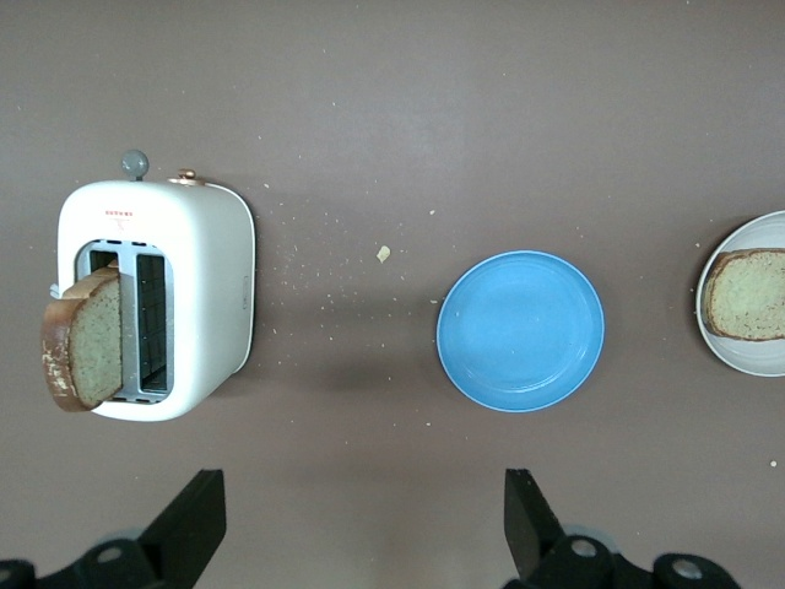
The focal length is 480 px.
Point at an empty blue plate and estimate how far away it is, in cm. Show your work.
Position in the image: (521, 329)
Endpoints: (461, 391), (580, 271)
Span in pixels = √((580 - 461)² + (391 - 271)²) = 169 px
Actual span ≈ 20.0 cm
Depth = focal length · actual span / span in pixels = 480 · 20.0 / 169 = 56.8 cm
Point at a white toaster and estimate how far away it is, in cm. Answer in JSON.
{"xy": [210, 282], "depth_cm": 43.8}
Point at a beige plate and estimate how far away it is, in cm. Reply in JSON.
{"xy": [736, 358], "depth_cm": 57.1}
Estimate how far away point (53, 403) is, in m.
0.616
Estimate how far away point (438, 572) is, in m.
0.656
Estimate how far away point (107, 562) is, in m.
0.100
